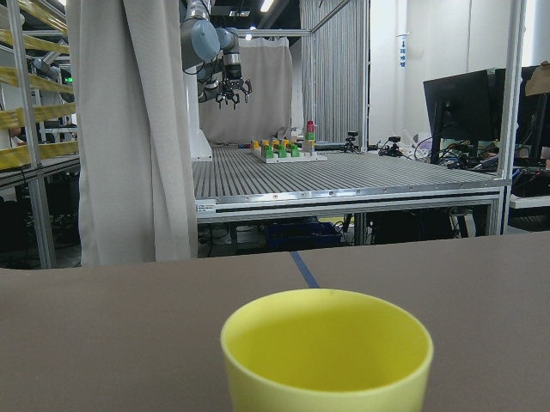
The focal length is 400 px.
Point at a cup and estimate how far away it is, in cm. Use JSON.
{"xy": [308, 349], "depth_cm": 19.4}
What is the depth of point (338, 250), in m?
0.517
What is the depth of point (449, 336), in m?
0.310
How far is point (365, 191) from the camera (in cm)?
114.3
